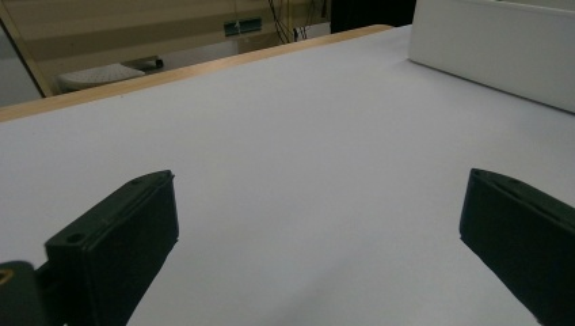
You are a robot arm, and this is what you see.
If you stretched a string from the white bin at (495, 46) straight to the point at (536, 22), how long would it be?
around 41 mm

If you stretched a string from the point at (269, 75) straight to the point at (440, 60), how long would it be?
around 236 mm

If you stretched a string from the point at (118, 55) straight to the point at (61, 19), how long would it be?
around 216 mm

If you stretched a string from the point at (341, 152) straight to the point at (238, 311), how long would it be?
around 159 mm

